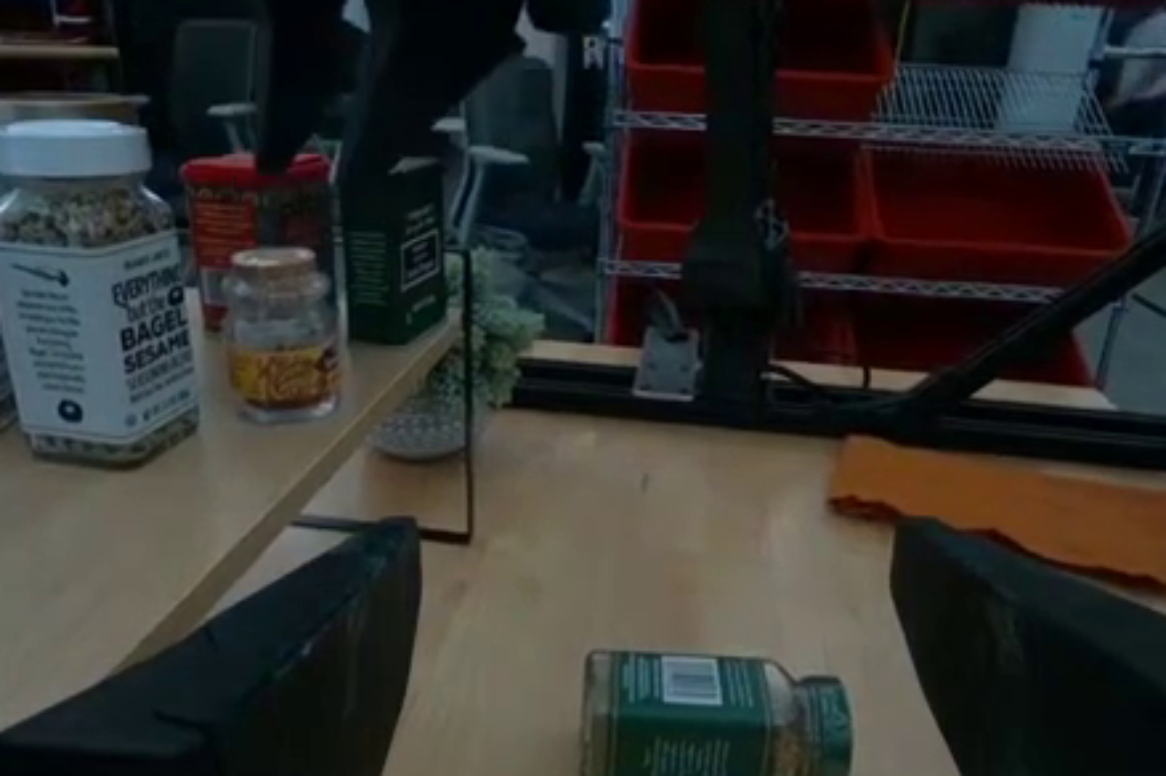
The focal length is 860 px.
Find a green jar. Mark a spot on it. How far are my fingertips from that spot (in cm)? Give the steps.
Where the fingertips would meet: at (662, 557), depth ~ 11.0 cm
Green jar: at (705, 724), depth ~ 33.4 cm
Ahead = object depth - fingertip depth = 33.4 - 11.0 = 22.4 cm
Right of the fingertips ~ 3.8 cm
Down from the fingertips ~ 10.4 cm
Distance = sqrt(ahead**2 + right**2 + down**2) = sqrt(22.4**2 + 3.8**2 + 10.4**2) = 25.0 cm
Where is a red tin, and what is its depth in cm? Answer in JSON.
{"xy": [245, 200], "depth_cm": 38.0}
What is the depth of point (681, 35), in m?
1.956
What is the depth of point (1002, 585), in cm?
8.4
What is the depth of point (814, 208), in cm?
212.5
